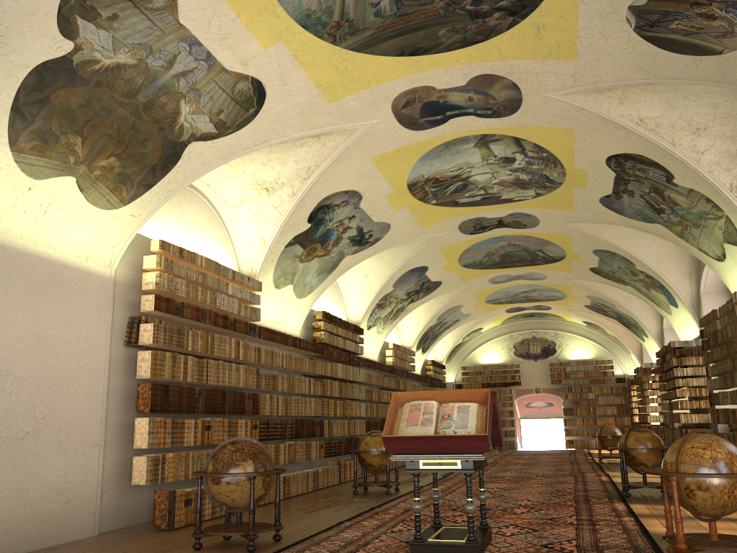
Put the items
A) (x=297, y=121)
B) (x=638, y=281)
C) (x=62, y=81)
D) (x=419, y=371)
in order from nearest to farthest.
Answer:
(x=62, y=81) → (x=297, y=121) → (x=638, y=281) → (x=419, y=371)

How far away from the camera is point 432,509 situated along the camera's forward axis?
11.6 meters

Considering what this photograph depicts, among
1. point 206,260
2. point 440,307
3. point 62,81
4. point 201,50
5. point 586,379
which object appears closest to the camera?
point 62,81

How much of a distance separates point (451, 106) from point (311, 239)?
17.1 ft

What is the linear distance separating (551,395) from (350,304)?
19203 millimetres

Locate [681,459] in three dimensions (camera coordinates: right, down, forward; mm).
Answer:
(3447, 1866, 7018)

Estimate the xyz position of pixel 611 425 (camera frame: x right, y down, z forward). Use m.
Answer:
(9.01, 5.04, 23.67)

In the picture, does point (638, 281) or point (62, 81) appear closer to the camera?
point (62, 81)

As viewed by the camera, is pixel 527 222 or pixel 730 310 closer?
pixel 730 310

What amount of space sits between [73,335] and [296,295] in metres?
7.90

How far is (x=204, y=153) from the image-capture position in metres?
11.0

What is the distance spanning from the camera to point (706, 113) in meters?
11.1

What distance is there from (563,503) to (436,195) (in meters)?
8.19

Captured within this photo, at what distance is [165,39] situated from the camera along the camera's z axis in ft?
28.3

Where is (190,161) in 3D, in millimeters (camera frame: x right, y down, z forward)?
(-3042, -2179, 10899)

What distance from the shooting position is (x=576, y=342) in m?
36.9

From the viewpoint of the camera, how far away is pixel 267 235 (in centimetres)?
1457

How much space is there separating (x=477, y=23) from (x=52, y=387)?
8235mm

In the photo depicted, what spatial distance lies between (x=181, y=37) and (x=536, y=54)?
5.50 meters

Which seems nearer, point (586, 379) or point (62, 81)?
point (62, 81)

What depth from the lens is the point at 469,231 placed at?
789 inches

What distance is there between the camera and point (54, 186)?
29.7 feet

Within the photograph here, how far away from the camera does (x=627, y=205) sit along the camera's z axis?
1567 centimetres
